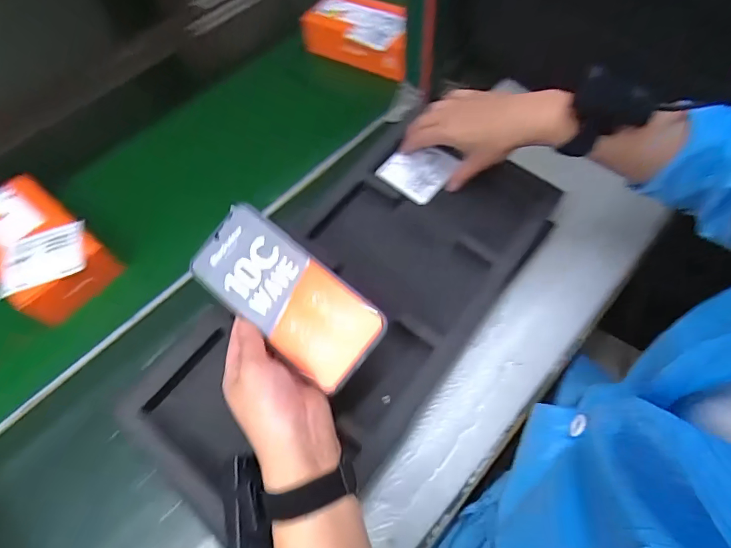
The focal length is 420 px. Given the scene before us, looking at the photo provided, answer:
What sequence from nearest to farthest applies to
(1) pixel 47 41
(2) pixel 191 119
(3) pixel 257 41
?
1. (2) pixel 191 119
2. (3) pixel 257 41
3. (1) pixel 47 41

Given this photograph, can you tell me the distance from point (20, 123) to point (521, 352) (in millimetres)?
1911

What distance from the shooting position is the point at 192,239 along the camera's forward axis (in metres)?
1.014

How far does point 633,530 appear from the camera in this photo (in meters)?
0.201

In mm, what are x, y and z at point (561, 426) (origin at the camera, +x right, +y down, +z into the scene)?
(173, 134, 370)

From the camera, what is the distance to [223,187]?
0.951 metres

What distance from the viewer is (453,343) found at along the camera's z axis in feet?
1.383

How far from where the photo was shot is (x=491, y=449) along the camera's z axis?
434 mm

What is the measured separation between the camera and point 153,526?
0.415 meters

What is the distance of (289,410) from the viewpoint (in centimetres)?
29.3

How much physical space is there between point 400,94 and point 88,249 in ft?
1.520

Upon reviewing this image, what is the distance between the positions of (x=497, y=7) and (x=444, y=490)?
0.719 metres

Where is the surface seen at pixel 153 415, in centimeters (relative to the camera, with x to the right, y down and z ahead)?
(-20.0, 13.3, 39.5)

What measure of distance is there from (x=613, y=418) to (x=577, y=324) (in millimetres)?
212

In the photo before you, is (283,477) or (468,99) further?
(468,99)

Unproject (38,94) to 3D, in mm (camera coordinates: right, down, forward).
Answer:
(-1173, -645, 1505)

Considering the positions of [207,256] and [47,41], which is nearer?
[207,256]

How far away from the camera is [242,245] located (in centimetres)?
37.0

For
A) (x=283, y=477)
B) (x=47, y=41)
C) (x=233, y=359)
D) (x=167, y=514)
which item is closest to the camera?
(x=283, y=477)

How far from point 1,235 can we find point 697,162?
2.452 ft

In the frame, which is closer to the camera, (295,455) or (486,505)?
(295,455)

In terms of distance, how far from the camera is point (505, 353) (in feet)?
1.550

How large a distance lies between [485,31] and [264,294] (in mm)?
654
